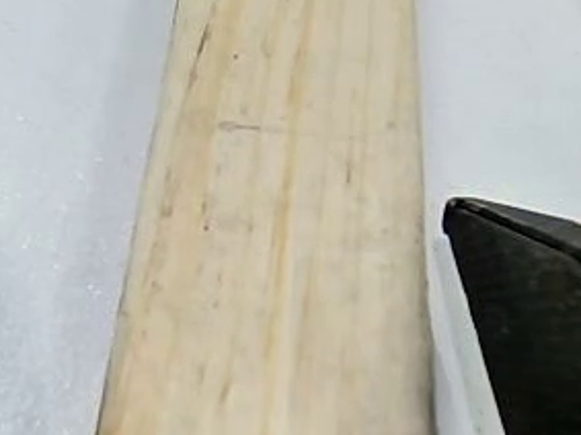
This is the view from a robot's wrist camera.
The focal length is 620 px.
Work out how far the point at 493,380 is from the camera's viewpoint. 0.087 meters
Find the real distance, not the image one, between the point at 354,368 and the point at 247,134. 0.032 meters
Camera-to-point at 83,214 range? 0.100 meters
